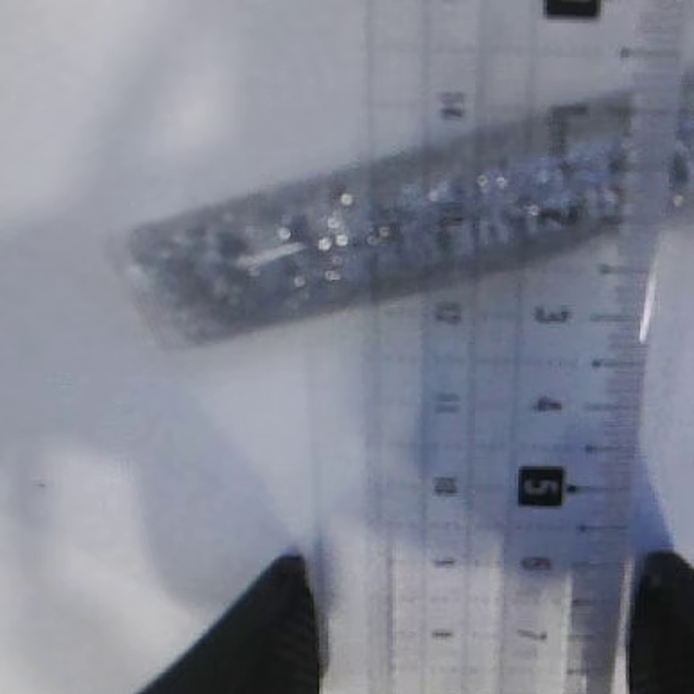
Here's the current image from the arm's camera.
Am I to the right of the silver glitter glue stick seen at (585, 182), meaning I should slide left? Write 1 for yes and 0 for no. 0
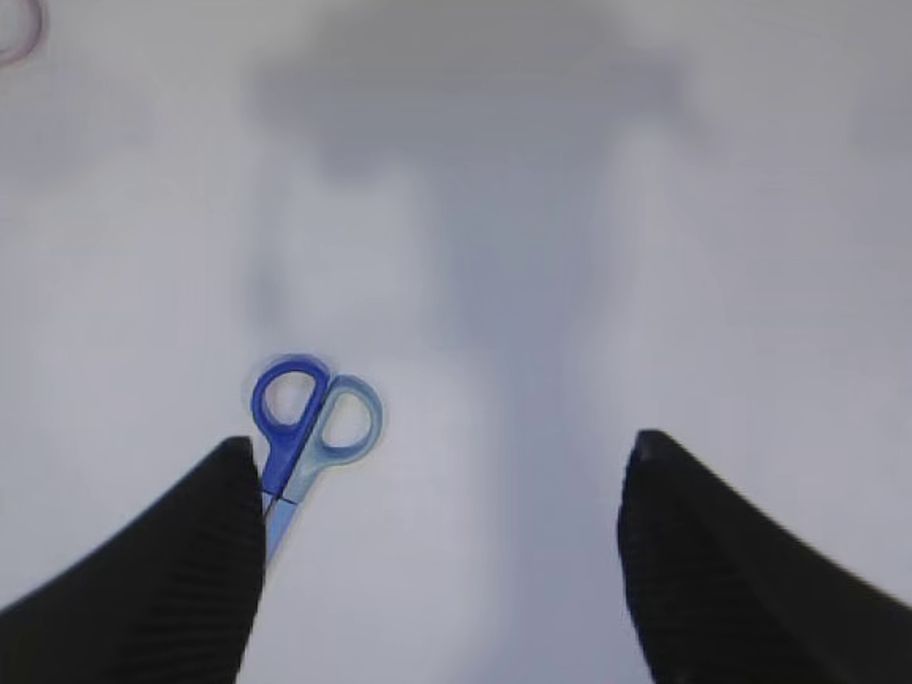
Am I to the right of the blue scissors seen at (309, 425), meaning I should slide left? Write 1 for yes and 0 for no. 1
